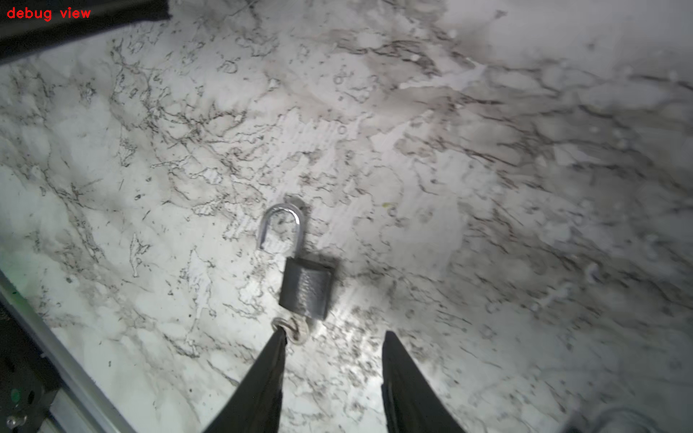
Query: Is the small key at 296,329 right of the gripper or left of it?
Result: left
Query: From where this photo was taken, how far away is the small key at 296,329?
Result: 6in
